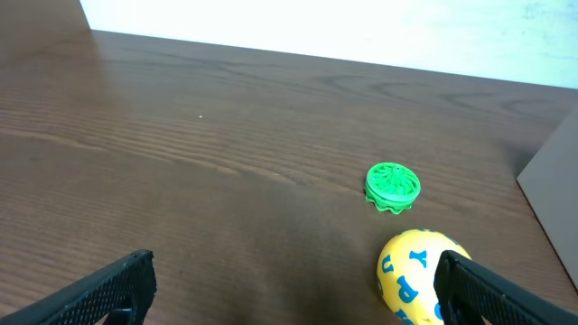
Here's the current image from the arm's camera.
L/R offset to the ball located at (412,251) from the tips in mm?
78 mm to the right to line up with the ball located at (412,251).
How far is the ball located at (412,251) in front of your fingers, counting only the gripper's forward direction in mm?
73 mm along the approach axis.
